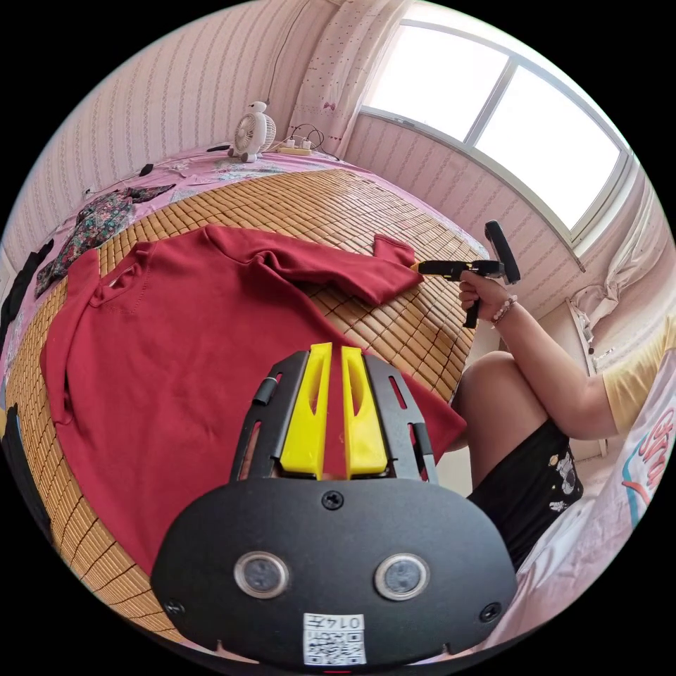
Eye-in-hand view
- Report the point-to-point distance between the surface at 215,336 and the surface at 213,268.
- 5 in
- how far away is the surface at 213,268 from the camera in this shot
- 11 in
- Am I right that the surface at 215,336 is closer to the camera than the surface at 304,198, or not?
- yes
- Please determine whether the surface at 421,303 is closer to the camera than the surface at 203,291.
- no
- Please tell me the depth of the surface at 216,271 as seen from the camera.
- 11 in
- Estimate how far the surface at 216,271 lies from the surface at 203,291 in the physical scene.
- 2 in
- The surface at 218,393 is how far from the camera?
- 8 in
